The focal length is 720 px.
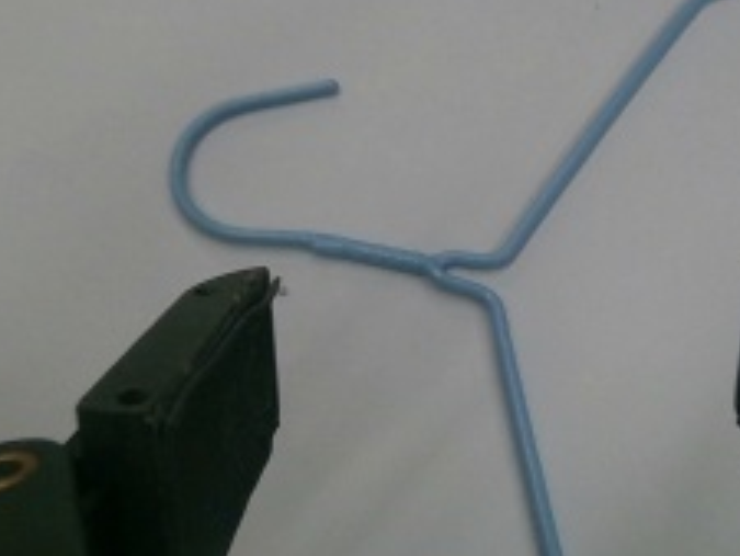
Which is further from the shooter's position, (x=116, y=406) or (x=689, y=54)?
(x=689, y=54)

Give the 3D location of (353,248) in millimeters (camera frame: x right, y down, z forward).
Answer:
(-4, -8, 203)

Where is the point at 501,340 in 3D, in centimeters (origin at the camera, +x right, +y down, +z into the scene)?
(3.6, 1.7, 19.0)

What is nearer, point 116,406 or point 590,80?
point 116,406

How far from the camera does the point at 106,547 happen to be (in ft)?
0.24

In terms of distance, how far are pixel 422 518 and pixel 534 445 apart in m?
0.03

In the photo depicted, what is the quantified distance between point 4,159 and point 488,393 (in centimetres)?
15.5

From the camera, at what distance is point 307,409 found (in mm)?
186

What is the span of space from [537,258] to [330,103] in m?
0.08

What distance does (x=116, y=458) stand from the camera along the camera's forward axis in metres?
0.07

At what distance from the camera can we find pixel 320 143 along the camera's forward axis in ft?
0.71

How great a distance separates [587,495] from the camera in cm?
17.5

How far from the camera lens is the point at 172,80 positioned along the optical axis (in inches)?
8.95

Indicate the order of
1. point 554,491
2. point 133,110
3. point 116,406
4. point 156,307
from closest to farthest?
point 116,406
point 554,491
point 156,307
point 133,110

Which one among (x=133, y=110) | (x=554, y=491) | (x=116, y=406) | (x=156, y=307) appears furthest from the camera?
(x=133, y=110)

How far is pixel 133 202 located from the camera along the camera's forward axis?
21.1cm

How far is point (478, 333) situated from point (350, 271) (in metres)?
0.04

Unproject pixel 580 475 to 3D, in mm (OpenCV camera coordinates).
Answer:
(53, 50, 177)

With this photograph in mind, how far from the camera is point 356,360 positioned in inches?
7.50

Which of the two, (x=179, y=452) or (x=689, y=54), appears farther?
(x=689, y=54)

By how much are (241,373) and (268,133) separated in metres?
0.14

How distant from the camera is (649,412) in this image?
182mm

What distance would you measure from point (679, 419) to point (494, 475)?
0.05 meters
